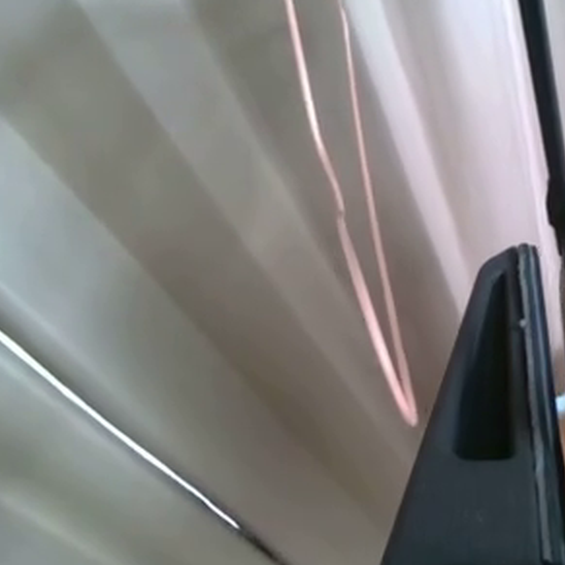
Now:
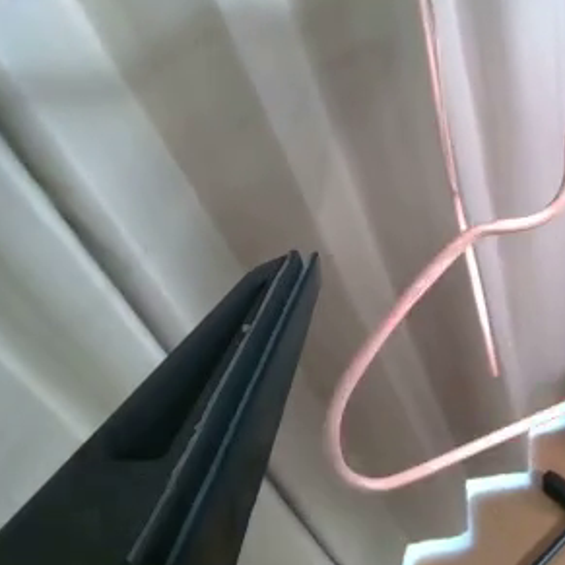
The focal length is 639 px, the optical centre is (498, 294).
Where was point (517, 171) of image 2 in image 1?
[466, 166]
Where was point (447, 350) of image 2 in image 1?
[412, 358]
